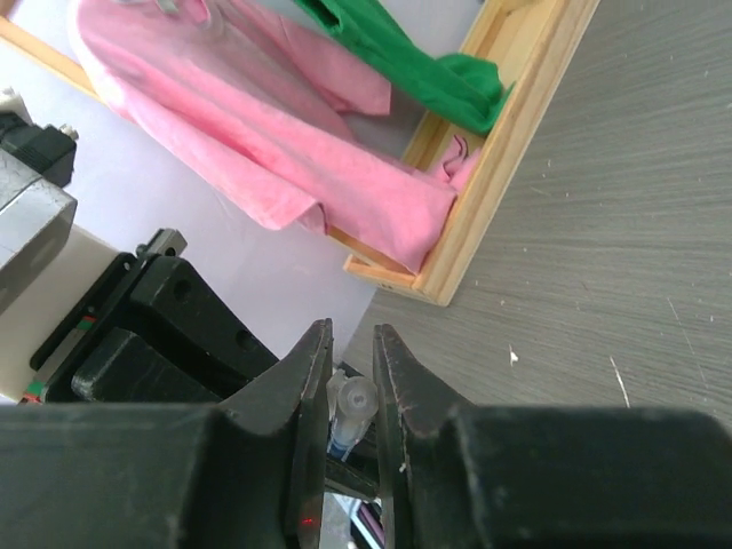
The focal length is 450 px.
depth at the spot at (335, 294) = 76.2cm
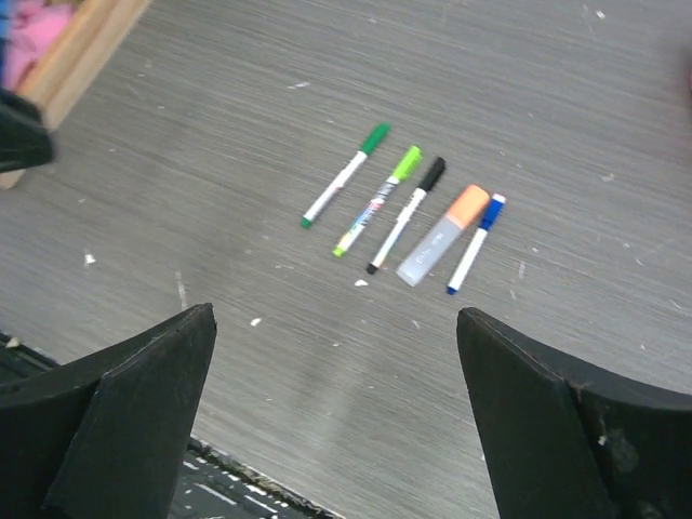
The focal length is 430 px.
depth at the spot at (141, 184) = 45.3cm
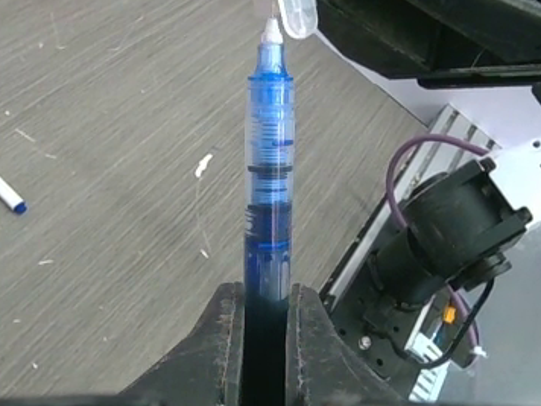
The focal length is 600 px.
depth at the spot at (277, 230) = 11.6cm
